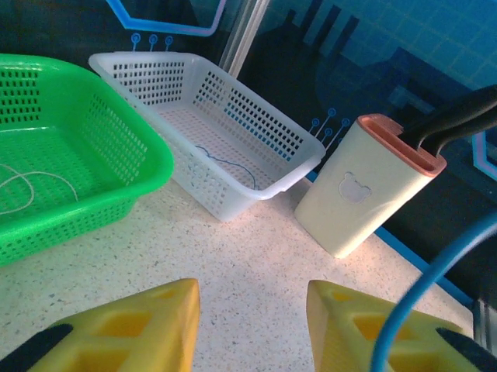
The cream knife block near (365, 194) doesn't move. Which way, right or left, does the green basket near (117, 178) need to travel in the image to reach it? Right
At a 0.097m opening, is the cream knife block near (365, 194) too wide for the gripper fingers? Yep
